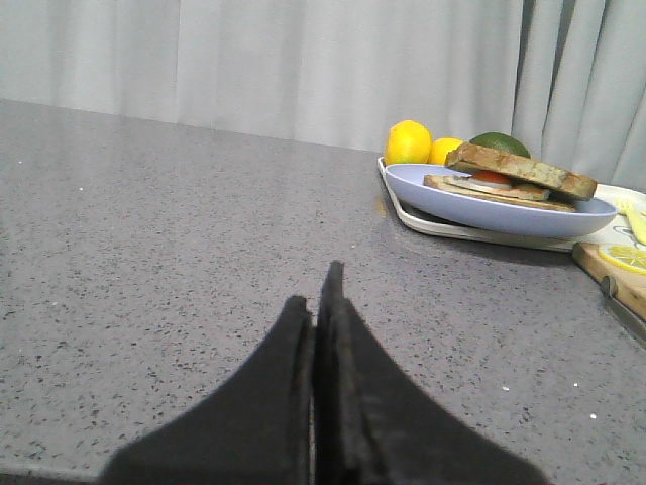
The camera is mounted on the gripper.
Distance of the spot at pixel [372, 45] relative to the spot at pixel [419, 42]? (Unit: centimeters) about 6.8 cm
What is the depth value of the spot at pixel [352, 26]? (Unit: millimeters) about 723 mm
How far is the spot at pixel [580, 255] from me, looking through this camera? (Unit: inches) about 17.4 in
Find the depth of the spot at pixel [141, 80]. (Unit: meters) about 0.749 m
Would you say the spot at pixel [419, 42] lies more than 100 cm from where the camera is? no
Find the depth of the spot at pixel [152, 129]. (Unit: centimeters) about 72.0 cm
